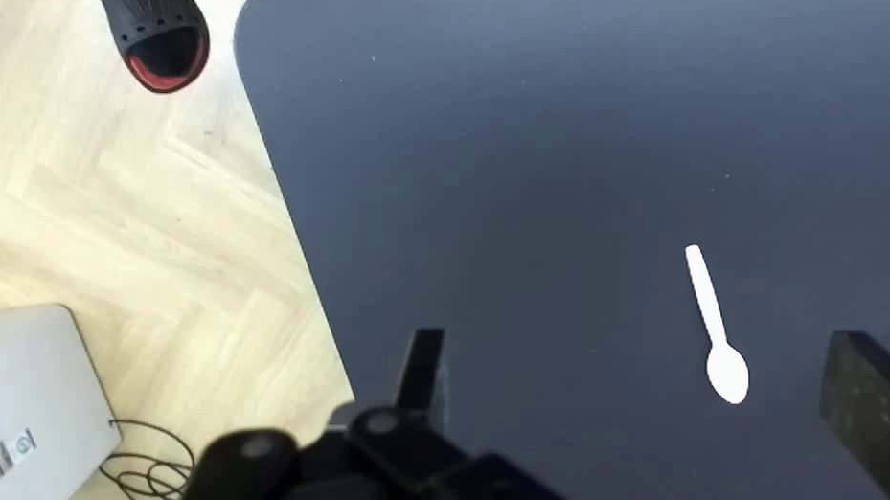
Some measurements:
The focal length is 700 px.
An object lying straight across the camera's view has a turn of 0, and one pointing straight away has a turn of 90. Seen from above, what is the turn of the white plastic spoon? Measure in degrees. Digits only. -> 63
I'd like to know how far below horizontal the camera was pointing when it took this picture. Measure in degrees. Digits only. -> 72
